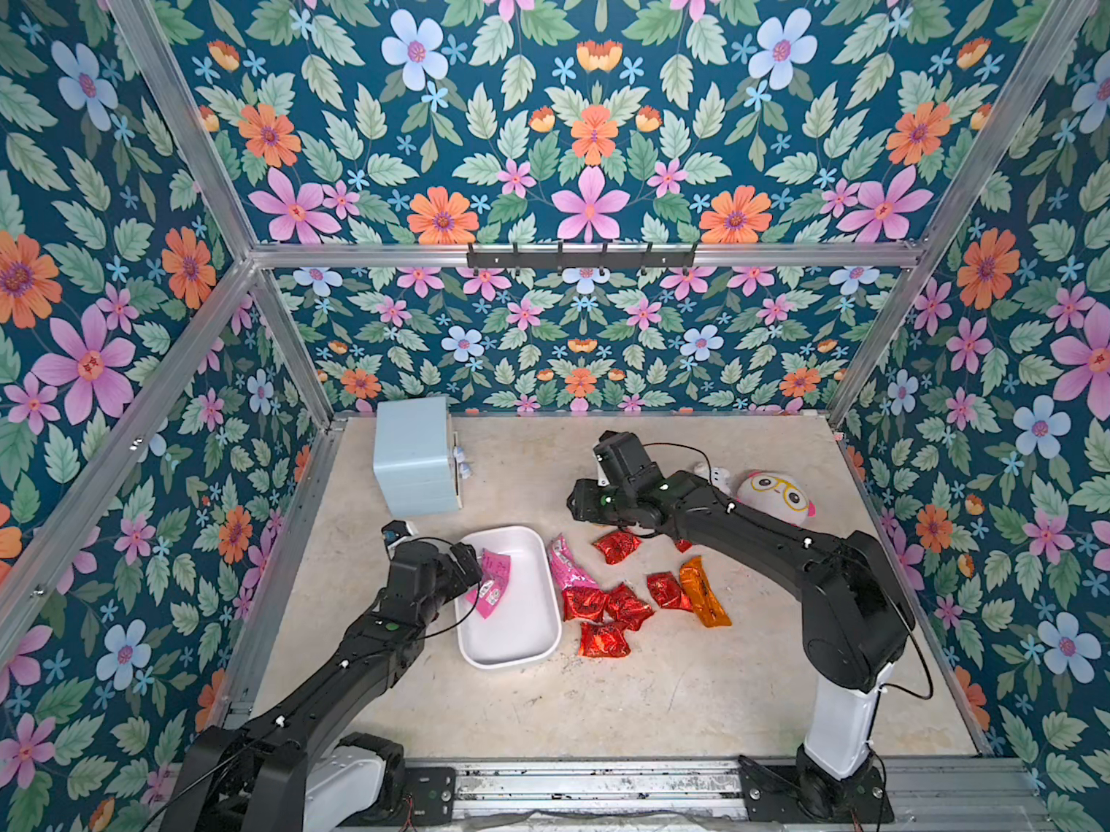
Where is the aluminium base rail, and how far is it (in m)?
(517, 816), 0.734 m
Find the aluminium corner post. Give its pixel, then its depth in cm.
(957, 219), 88.4 cm
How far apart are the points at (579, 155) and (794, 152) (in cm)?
33.5
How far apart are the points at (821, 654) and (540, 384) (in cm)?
82.6
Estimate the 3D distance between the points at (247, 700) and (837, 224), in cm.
125.9
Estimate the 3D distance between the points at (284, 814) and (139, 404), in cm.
56.3
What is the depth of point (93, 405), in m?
0.662
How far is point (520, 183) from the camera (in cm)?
86.8
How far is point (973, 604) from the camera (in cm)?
87.1
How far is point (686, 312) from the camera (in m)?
1.069
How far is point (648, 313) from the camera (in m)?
1.069
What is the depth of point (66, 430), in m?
0.626
